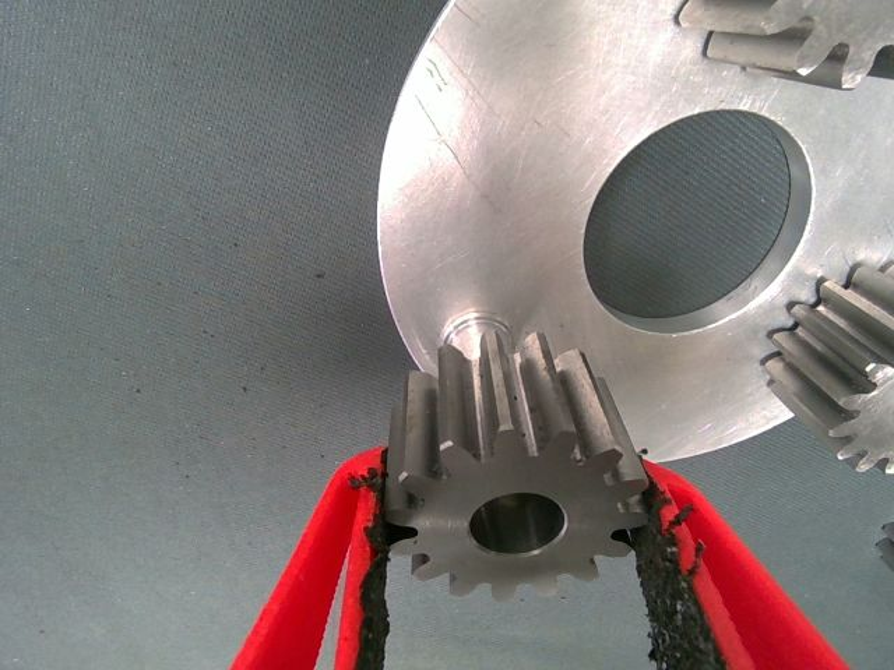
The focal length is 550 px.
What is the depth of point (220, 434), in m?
0.146
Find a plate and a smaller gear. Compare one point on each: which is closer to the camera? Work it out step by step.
Plate: pixel (517, 182), depth ≈ 11.1 cm
Smaller gear: pixel (509, 490), depth ≈ 8.1 cm
Depths: 8.1 < 11.1
Closer to the camera: smaller gear
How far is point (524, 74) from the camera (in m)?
0.101
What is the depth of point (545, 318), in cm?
12.9
